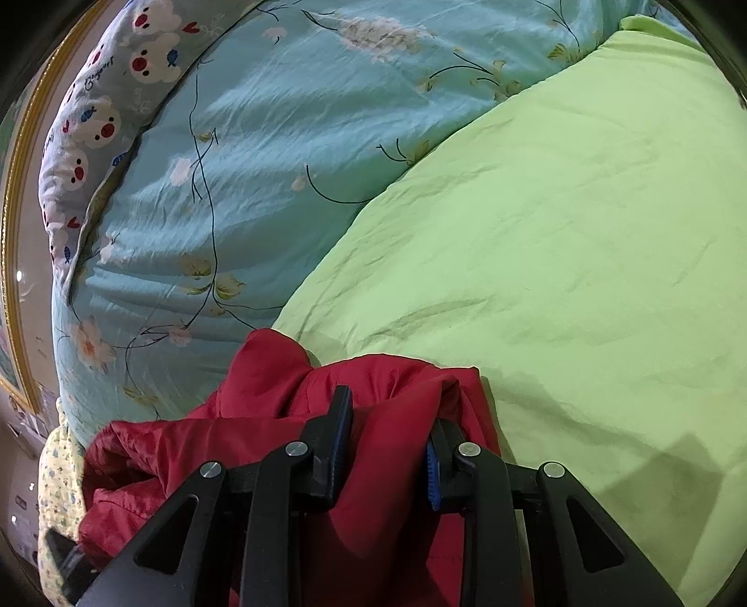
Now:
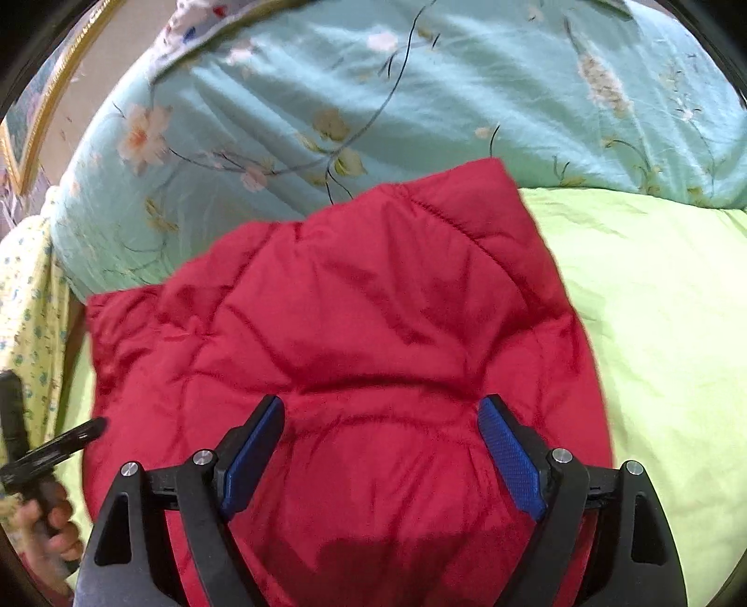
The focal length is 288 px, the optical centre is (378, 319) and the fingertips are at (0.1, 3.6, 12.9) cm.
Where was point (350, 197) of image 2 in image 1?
[250, 309]
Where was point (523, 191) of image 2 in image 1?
[372, 204]
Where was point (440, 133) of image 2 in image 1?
[267, 213]
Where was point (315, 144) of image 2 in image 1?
[194, 287]
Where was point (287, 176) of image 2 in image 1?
[197, 321]
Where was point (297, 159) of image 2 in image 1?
[193, 306]
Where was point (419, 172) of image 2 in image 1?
[281, 254]
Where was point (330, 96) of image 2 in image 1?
[176, 246]
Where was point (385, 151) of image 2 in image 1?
[245, 257]
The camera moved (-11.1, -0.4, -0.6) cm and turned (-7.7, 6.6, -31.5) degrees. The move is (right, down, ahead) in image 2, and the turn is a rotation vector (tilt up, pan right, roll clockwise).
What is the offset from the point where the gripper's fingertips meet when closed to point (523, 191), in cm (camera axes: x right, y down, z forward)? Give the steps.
Same point in image 1: (372, 204)
Lens distortion: too large to triangulate
Estimated depth ≈ 24.4 cm
Right of the camera ≈ 14.7 cm
Down from the camera ≈ -13.0 cm
Offset = (right, down, depth) − fingertips = (14.7, -13.0, 24.4) − (0.1, 3.6, 12.9) = (14.6, -16.6, 11.5) cm
Is that point where the fingertips would close? no
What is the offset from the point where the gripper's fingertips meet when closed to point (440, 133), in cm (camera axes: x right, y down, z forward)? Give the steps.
Same point in image 1: (267, 213)
Lens distortion: too large to triangulate
Estimated depth ≈ 22.3 cm
Right of the camera ≈ 5.8 cm
Down from the camera ≈ -17.4 cm
Offset = (right, down, depth) − fingertips = (5.8, -17.4, 22.3) − (0.1, 3.6, 12.9) = (5.7, -21.0, 9.4) cm
Is that point where the fingertips would close? no
